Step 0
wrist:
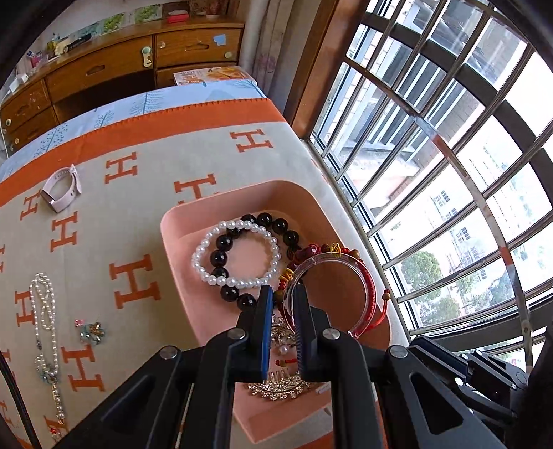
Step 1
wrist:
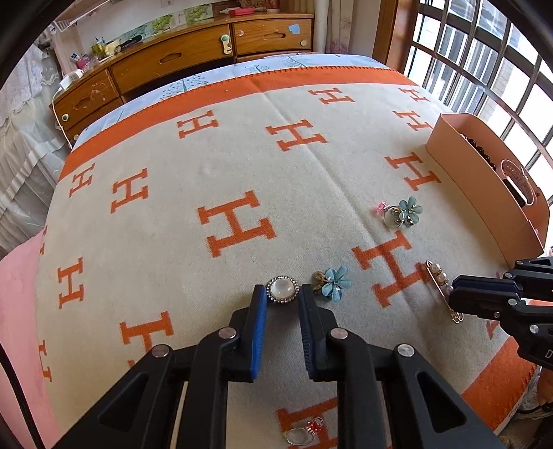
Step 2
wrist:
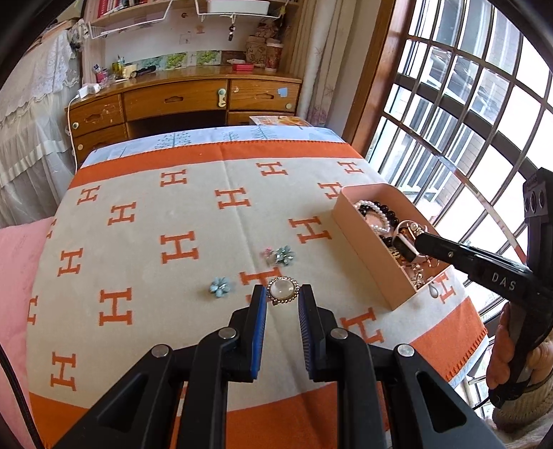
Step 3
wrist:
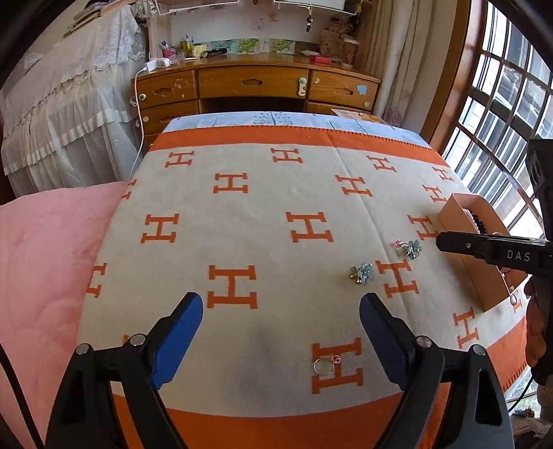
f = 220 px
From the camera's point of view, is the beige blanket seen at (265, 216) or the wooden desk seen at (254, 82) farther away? The wooden desk
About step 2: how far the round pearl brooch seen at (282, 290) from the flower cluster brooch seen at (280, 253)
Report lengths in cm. 12.3 centimetres
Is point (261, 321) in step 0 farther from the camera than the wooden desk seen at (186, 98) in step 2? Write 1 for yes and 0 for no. 0
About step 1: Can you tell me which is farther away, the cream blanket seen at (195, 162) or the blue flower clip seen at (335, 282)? The cream blanket
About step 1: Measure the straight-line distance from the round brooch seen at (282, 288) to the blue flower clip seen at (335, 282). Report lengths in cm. 3.1 centimetres
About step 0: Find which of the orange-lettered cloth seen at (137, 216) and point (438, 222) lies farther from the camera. Point (438, 222)
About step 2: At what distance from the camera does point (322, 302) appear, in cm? 22.5 centimetres
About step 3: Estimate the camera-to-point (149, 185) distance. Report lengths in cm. 28.1 centimetres
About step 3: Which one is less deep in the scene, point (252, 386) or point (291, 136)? Point (252, 386)
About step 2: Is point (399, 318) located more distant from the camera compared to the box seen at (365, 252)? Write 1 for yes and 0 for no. 0
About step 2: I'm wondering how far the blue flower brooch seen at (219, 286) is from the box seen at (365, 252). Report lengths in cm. 18.2 centimetres
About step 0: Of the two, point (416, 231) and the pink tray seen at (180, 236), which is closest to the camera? The pink tray seen at (180, 236)
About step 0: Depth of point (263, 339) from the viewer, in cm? 7.4 centimetres
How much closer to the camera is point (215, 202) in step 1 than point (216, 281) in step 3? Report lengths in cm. 3.2 centimetres
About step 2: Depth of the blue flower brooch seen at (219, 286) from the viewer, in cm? 21.6 centimetres
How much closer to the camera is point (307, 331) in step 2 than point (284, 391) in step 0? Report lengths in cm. 5.5 centimetres
